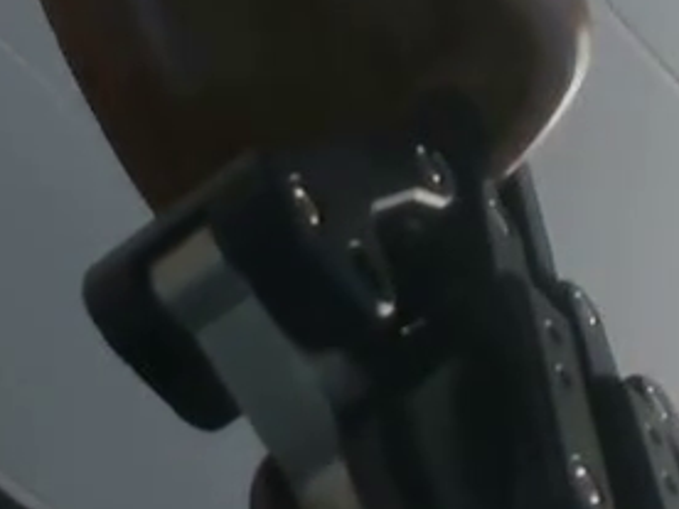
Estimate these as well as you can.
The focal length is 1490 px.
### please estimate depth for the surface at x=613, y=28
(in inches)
53.1

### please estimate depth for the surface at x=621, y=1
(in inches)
52.6

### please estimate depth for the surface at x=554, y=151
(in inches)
55.9

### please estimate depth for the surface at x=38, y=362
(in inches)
61.8

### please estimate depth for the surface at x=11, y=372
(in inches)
61.8

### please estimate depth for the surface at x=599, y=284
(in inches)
59.3

